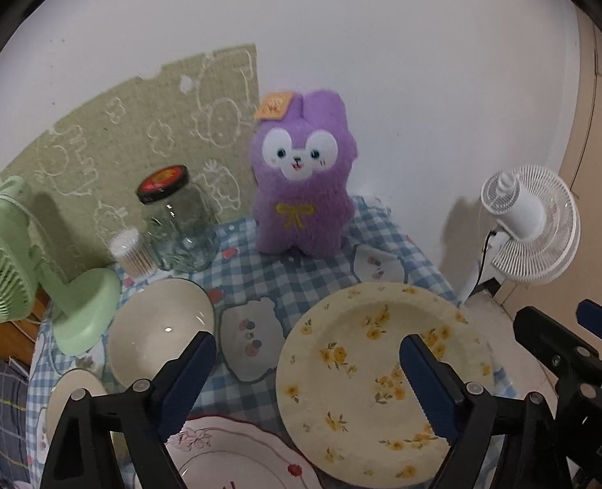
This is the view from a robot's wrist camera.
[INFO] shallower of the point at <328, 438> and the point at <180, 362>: the point at <180, 362>
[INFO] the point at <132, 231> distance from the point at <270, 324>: 10 in
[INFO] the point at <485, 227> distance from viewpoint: 19 in
